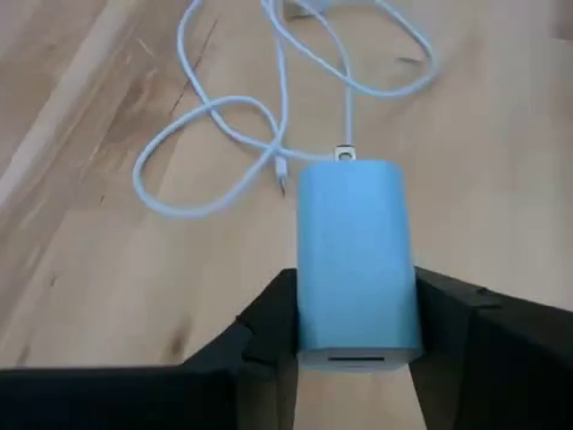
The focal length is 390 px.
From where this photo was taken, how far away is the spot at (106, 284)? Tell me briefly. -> The estimated depth of the spot at (106, 284) from the camera is 20.1 cm.
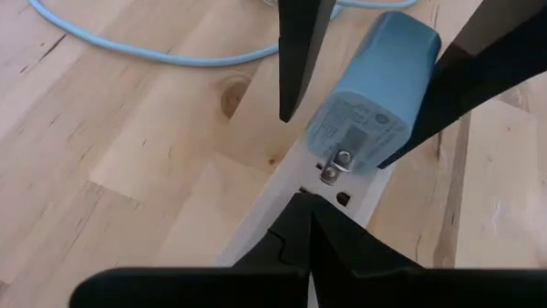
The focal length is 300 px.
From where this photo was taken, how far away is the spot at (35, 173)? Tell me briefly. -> The estimated depth of the spot at (35, 173) from the camera is 12.6 cm.
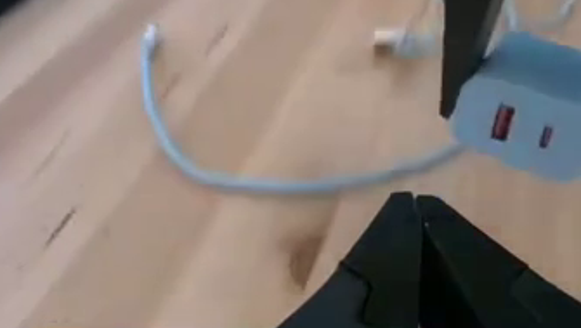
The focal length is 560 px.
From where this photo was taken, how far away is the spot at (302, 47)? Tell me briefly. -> The estimated depth of the spot at (302, 47) from the camera is 31.0 cm.
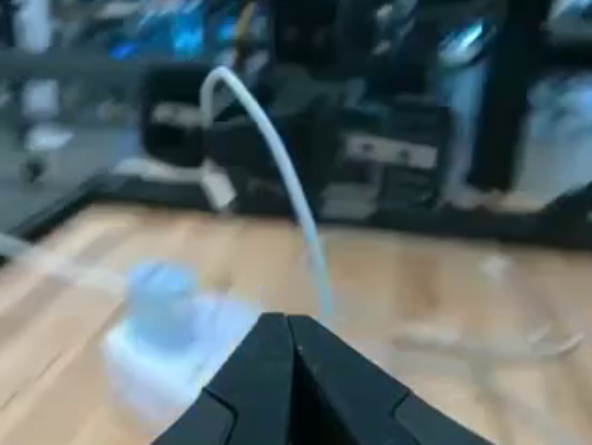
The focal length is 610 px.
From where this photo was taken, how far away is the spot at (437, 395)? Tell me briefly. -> The estimated depth of the spot at (437, 395) from the camera is 41.1 cm.
